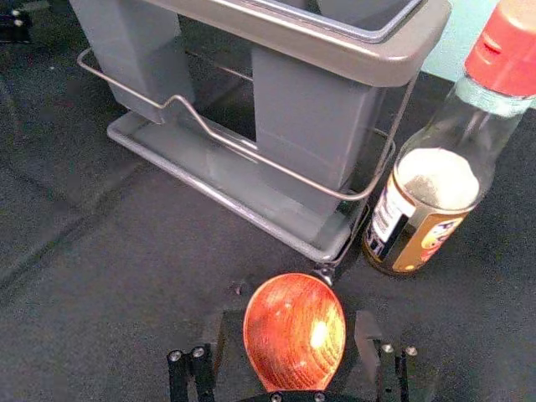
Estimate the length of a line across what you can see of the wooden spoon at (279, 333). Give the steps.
Physical size ≈ 6.0 cm
Edge pixels: (242, 339), (345, 323)
Size in the image = √((345 - 242)² + (339 - 323)²) = 104 px
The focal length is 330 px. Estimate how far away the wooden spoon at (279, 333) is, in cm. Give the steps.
Depth = focal length × physical size / size in the image = 330 × 6.0 / 104 = 19.0 cm
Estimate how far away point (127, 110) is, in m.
0.331
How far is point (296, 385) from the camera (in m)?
0.183
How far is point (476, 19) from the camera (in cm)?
33.3
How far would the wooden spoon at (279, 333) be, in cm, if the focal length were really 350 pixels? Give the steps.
Depth = focal length × physical size / size in the image = 350 × 6.0 / 104 = 20.2 cm
